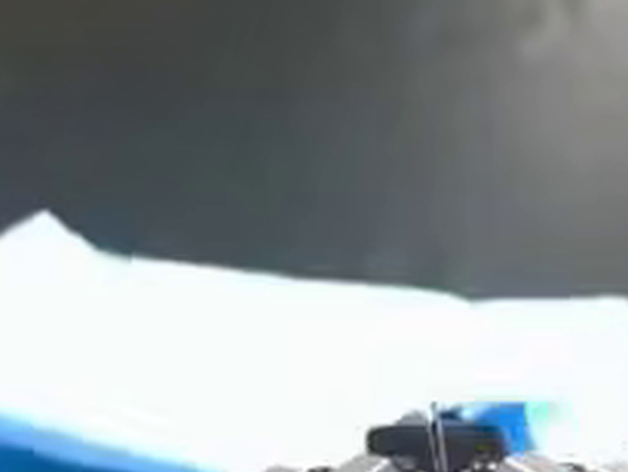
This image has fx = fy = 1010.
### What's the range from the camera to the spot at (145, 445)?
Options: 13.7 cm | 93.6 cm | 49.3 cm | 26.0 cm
26.0 cm

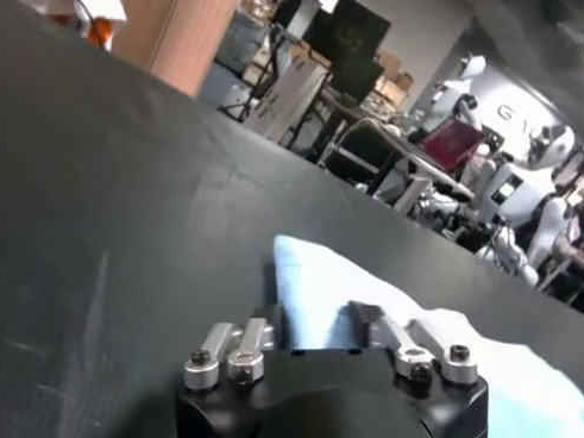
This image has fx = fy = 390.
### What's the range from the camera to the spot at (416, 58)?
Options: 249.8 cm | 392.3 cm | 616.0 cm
616.0 cm

